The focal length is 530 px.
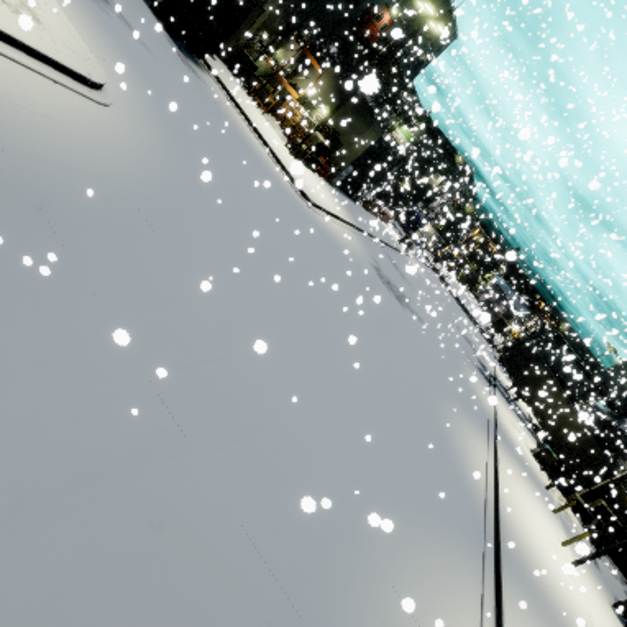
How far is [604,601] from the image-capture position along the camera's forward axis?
25.0 metres

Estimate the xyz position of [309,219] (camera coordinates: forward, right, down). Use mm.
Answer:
(26091, -384, -4338)

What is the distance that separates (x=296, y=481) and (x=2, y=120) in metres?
7.65

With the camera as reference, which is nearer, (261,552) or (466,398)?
(261,552)

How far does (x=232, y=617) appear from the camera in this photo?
5.42m

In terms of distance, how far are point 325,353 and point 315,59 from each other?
99.3ft

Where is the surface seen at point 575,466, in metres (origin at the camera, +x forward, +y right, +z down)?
(44.87, 20.73, 12.70)

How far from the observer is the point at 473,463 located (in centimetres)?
2127

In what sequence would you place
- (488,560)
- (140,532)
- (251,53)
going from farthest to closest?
(251,53), (488,560), (140,532)

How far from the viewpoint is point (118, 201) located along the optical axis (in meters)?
9.99

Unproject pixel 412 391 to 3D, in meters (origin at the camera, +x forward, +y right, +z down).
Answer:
(20.56, 3.64, 3.08)

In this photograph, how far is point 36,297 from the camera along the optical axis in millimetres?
6194

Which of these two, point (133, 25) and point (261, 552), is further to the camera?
point (133, 25)

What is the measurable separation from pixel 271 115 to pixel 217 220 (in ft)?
91.7

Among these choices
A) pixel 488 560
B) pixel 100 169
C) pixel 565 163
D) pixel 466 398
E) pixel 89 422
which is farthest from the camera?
pixel 466 398

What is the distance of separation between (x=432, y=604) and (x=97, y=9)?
2038cm

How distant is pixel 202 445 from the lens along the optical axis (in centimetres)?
707

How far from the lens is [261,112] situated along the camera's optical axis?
3636 centimetres

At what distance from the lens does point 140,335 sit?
298 inches

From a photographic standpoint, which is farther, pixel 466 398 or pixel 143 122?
pixel 466 398

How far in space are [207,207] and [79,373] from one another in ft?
29.6

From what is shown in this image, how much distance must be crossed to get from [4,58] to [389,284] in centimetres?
2734

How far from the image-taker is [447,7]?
48877mm
